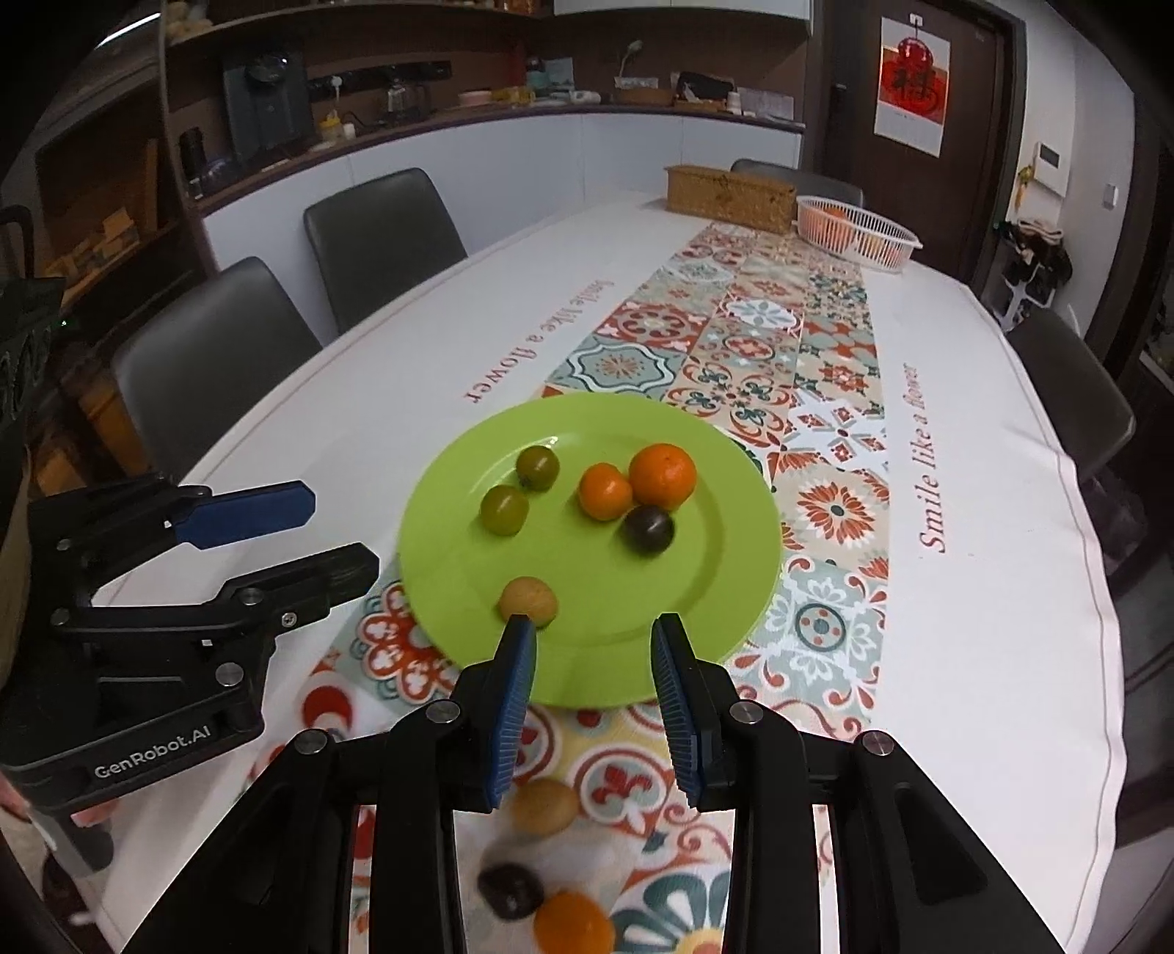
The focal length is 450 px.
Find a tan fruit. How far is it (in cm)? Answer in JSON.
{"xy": [526, 601], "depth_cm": 21.4}
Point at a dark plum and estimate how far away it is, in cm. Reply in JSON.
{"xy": [649, 530], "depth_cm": 24.3}
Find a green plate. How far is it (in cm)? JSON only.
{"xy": [469, 573], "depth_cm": 24.5}
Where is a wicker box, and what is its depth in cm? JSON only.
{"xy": [730, 189], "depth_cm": 69.1}
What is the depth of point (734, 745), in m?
0.07
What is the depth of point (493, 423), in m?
0.31
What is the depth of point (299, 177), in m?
0.62
